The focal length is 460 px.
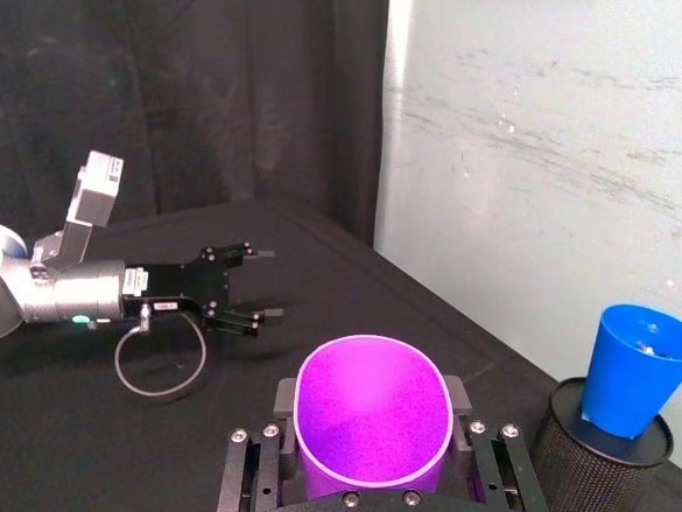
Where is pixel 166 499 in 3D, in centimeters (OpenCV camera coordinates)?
(-14.2, 19.8, 37.1)

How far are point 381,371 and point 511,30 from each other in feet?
2.550

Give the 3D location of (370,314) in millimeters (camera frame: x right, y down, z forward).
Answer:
(39, 77, 611)

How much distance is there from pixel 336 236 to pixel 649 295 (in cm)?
48.6

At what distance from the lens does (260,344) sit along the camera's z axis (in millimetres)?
546

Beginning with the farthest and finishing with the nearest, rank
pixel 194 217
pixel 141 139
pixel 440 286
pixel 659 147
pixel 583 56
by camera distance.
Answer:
1. pixel 440 286
2. pixel 194 217
3. pixel 141 139
4. pixel 583 56
5. pixel 659 147

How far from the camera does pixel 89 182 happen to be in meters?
0.323

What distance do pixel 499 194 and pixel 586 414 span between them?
577 millimetres

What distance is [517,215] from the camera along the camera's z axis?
840 mm

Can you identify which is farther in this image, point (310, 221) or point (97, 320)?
point (310, 221)

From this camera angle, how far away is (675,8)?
1.847ft

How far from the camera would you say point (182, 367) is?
19.69 inches

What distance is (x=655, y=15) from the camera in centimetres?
58.1

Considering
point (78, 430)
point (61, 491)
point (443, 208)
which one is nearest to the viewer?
point (61, 491)

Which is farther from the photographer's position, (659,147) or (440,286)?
(440,286)

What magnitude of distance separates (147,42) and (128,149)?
0.574 feet

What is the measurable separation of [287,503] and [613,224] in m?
0.609

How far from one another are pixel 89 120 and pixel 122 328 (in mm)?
366

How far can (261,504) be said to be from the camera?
11.7 cm

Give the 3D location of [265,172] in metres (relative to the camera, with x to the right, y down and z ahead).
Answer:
(-0.155, -0.173, 0.938)

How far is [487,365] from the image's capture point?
0.534 metres

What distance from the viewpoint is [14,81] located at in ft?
2.124

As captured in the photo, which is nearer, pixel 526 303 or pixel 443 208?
pixel 526 303
